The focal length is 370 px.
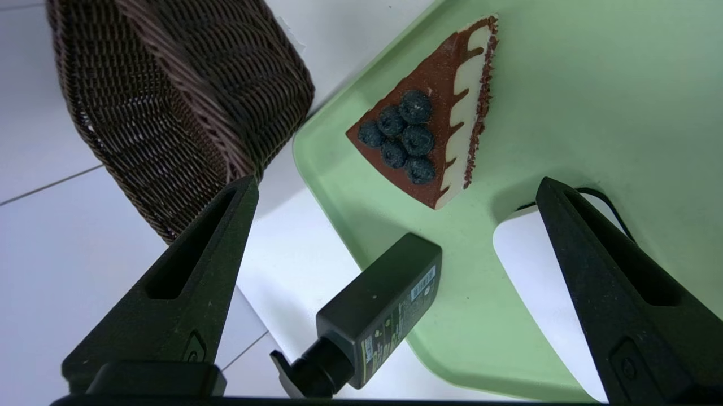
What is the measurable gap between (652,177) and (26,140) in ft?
2.423

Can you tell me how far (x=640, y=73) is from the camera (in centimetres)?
14.8

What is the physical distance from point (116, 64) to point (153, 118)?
0.104 m

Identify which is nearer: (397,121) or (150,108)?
(397,121)

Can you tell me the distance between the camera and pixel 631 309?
2.82 inches

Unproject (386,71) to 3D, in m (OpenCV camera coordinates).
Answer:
(0.013, -0.084, 0.228)

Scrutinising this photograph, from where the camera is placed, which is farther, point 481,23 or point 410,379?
point 410,379

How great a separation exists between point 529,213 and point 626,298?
117 millimetres

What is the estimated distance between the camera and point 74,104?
0.370m

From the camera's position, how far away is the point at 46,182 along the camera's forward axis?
0.551 m

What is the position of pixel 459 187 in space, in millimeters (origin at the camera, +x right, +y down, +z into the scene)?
(55, -10, 211)

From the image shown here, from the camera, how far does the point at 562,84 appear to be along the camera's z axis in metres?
0.168

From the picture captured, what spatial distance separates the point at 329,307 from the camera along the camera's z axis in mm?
229

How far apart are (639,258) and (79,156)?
0.718 metres

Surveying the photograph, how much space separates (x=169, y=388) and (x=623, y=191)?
0.644 feet

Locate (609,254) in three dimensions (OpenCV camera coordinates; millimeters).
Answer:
(59, 12, 87)

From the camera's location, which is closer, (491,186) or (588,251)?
(588,251)

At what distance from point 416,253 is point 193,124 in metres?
0.322

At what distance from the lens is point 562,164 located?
18.5 centimetres

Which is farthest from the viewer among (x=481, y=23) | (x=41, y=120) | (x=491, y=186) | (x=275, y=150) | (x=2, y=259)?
(x=41, y=120)

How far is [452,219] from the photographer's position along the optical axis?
9.92 inches

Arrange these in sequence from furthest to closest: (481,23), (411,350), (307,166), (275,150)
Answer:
(411,350), (307,166), (275,150), (481,23)

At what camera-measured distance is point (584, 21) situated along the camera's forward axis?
0.496ft
